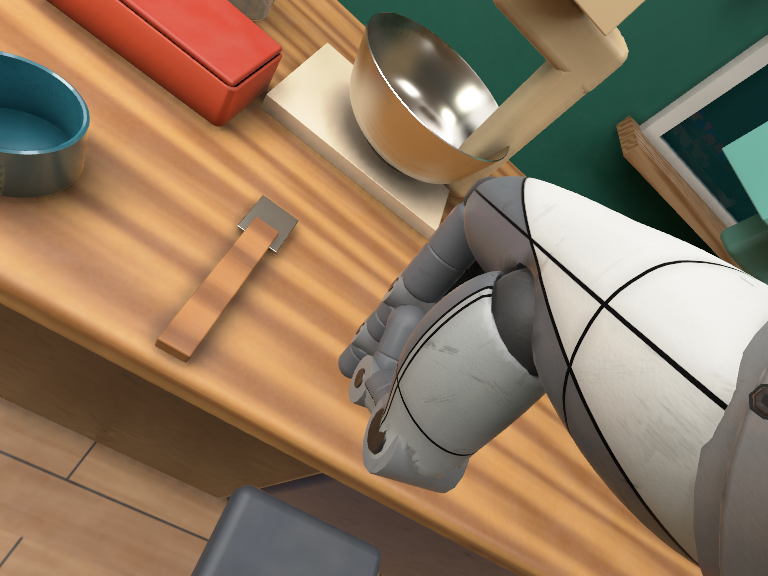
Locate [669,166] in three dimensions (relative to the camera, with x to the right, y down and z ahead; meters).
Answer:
(1.423, -0.606, 2.015)

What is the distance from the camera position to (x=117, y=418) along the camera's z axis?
0.77 meters

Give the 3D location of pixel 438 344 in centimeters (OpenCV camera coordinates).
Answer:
(1.2, 1.3, 9.0)

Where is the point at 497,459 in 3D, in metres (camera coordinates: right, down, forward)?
(0.142, 0.215, 0.507)

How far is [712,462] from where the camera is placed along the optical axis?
0.159 feet

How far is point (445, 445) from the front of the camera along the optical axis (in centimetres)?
9.6

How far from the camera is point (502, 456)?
515 mm

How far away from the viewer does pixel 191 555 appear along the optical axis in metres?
1.01

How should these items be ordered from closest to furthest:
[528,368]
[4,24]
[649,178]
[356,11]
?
[528,368]
[4,24]
[649,178]
[356,11]

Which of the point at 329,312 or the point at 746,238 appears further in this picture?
the point at 746,238

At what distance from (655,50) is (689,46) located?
0.13m

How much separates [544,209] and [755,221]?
745mm

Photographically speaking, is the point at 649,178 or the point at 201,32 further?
the point at 649,178

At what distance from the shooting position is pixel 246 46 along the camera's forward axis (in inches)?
18.78

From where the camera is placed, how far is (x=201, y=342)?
0.36m

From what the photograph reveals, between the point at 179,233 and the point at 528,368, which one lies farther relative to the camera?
the point at 179,233

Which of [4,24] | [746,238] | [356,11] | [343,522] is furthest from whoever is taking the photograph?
[356,11]

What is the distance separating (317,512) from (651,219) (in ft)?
8.01

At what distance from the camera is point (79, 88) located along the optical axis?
406mm

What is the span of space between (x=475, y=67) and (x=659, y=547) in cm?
208.8

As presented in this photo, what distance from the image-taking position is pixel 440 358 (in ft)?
0.29

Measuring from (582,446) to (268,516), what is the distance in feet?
1.00

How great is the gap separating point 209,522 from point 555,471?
0.93 metres
